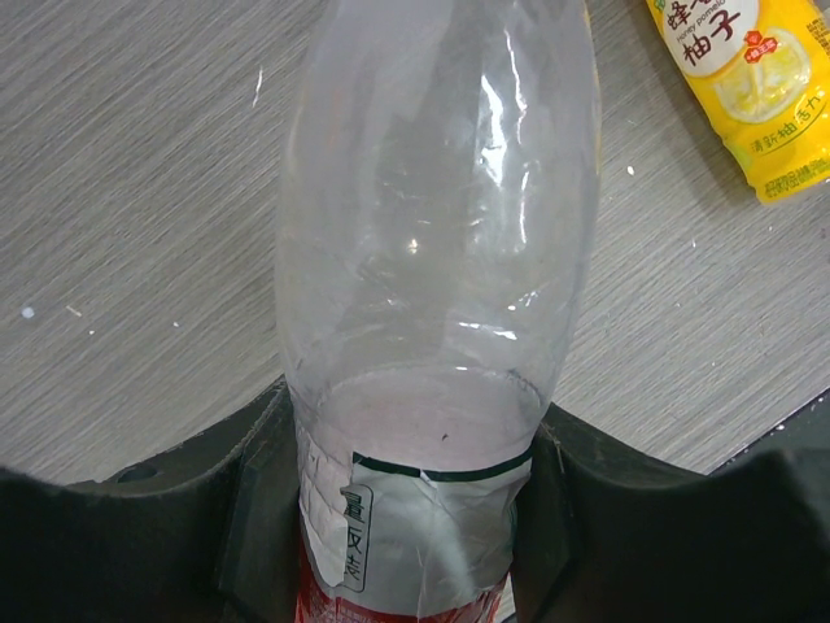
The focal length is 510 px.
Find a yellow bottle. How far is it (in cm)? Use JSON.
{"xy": [754, 57], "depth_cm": 25.6}
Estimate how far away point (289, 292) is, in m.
0.334
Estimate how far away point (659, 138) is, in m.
0.316
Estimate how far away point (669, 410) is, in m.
0.326
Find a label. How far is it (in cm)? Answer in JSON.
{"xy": [428, 535], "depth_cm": 8.7}
